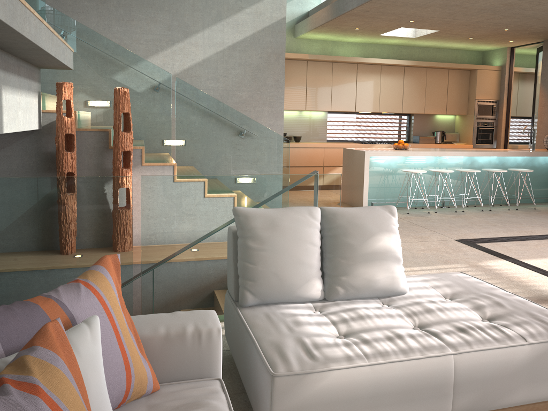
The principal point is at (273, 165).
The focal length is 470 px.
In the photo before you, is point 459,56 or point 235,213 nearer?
point 235,213

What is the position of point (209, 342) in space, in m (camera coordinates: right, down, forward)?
(-0.24, 0.65, 1.72)

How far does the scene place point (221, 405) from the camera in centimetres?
155

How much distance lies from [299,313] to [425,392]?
66 centimetres

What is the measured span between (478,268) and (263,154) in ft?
8.05

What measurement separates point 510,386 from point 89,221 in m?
2.35

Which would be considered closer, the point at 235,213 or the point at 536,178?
the point at 235,213

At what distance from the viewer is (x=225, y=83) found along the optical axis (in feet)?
21.0

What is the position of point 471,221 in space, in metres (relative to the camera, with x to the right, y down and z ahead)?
(2.72, 0.77, 6.51)

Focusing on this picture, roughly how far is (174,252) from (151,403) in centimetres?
148

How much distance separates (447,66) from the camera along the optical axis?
9.63 meters

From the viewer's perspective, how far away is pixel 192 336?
1709 millimetres

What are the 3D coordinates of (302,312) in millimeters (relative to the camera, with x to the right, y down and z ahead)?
(139, 726, 2337)

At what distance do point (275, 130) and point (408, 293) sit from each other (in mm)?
4273

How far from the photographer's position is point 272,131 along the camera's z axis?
528 centimetres

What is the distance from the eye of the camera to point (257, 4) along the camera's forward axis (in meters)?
6.42

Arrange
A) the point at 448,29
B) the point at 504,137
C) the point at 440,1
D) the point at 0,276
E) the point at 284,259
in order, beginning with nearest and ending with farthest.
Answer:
the point at 284,259 → the point at 0,276 → the point at 440,1 → the point at 448,29 → the point at 504,137

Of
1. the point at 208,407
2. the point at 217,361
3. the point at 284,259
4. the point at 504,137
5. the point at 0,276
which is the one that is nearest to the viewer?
the point at 208,407

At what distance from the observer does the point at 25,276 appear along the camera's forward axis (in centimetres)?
277

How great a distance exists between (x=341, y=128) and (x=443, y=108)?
2.20m

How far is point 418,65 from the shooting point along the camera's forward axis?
31.0ft

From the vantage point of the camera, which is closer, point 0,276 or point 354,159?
point 0,276

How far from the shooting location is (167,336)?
5.53 feet
